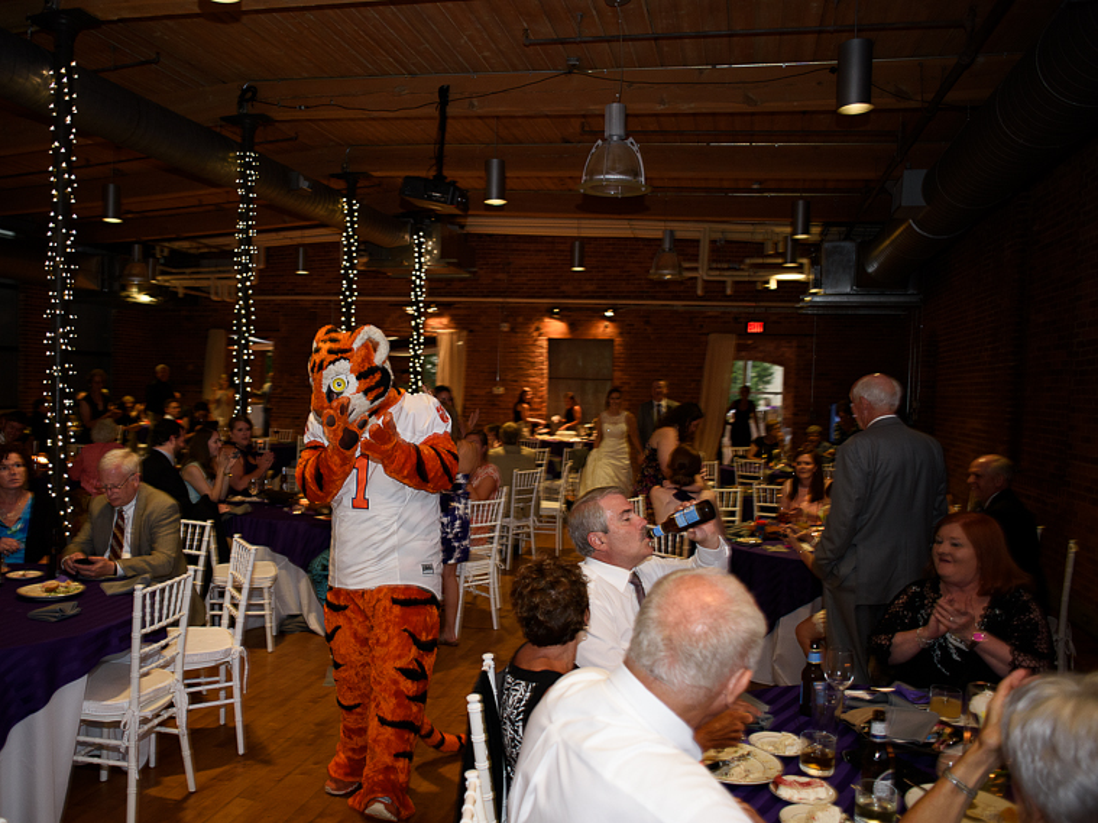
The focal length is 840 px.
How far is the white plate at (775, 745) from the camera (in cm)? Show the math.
Edges: (749, 742), (801, 745)
Physical size ≈ 13.1 cm
Size in pixels = √((801 − 749)² + (745 − 742)²) = 52 px
Depth = focal length × physical size ÷ size in pixels = 840 × 13.1 ÷ 52 = 211.6 cm
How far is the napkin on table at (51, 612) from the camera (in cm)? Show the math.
Edges: (28, 617), (77, 603)
Physical size ≈ 19.2 cm
Size in pixels = √((77 − 28)² + (617 − 603)²) = 51 px
Depth = focal length × physical size ÷ size in pixels = 840 × 19.2 ÷ 51 = 316.2 cm
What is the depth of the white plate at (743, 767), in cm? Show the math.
Edges: (705, 764), (782, 764)
Physical size ≈ 18.0 cm
Size in pixels = 782 − 705 = 77 px
Depth = focal length × physical size ÷ size in pixels = 840 × 18.0 ÷ 77 = 196.4 cm
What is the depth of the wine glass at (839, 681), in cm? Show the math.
Edges: (837, 648), (837, 716)
Physical size ≈ 18.0 cm
Size in pixels = 716 − 648 = 68 px
Depth = focal length × physical size ÷ size in pixels = 840 × 18.0 ÷ 68 = 222.4 cm
